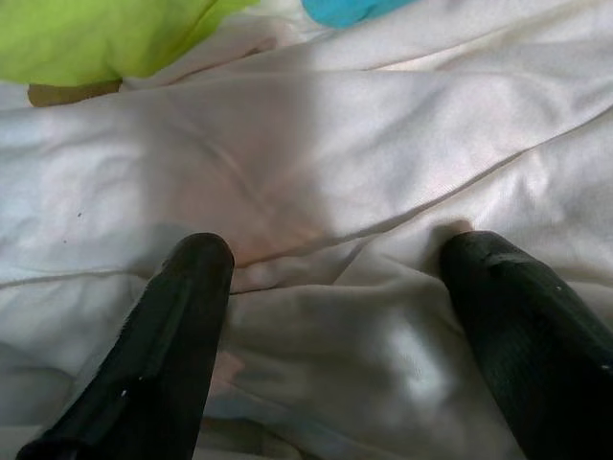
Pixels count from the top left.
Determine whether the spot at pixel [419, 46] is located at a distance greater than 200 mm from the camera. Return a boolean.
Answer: false
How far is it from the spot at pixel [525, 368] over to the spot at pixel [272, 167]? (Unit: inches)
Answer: 3.0 in
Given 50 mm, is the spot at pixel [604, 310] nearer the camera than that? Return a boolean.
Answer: false
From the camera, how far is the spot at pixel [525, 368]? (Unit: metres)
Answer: 0.068 m
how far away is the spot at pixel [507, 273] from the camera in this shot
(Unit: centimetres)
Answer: 7.8 cm
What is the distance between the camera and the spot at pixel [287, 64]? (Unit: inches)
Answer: 4.6 in
